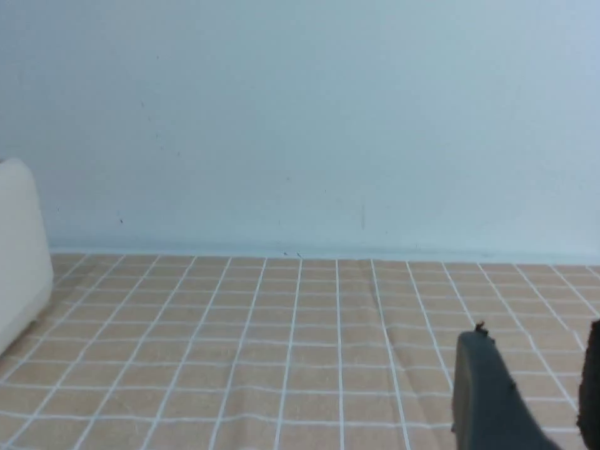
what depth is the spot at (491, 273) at Depth: 74.2 cm.
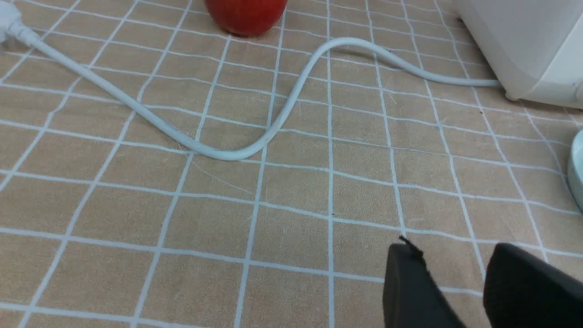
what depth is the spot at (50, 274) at Depth: 20.3 cm.
